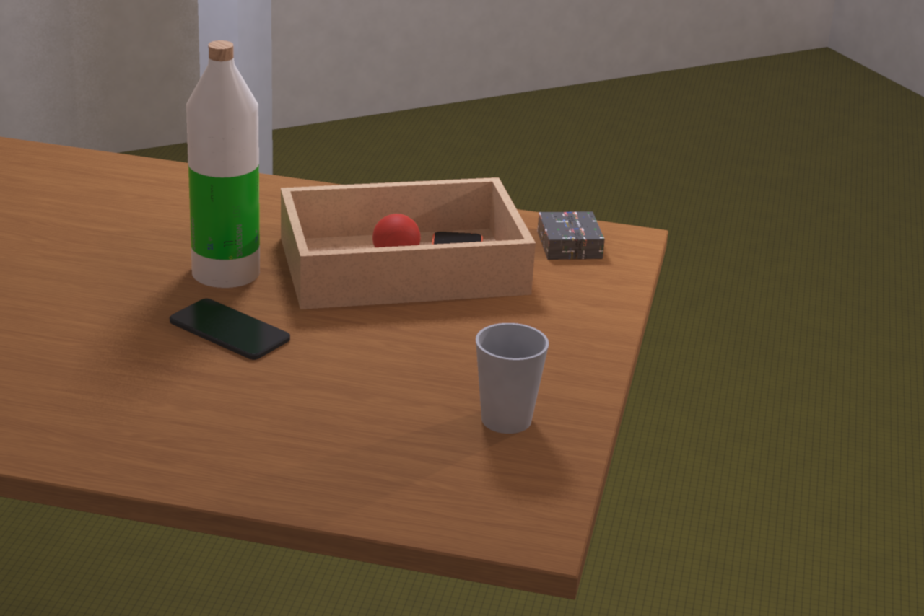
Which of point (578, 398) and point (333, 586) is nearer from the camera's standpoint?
point (578, 398)

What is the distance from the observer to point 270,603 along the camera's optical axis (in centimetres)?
288.3

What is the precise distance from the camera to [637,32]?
16.954ft

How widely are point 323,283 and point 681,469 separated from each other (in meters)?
1.44

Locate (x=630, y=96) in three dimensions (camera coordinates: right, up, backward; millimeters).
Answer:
(520, 654, -5082)

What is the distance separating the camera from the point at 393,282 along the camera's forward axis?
6.817 ft

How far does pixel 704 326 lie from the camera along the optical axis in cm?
383.0

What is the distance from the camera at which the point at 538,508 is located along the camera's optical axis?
1722 millimetres

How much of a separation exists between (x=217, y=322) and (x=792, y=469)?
5.458ft

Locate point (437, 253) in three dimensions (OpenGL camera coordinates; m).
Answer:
(-0.031, 0.069, -2.071)

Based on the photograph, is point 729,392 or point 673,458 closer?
point 673,458

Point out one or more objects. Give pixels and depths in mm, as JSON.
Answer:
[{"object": "box", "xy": [570, 235], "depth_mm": 2218}, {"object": "cup", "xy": [510, 374], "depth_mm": 1794}]

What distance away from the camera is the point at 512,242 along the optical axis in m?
2.09

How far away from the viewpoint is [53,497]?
5.659 feet

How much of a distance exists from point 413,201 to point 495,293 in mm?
207

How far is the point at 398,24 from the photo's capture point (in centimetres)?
475.3

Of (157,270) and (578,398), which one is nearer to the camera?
(578,398)

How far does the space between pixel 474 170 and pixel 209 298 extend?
8.288 ft
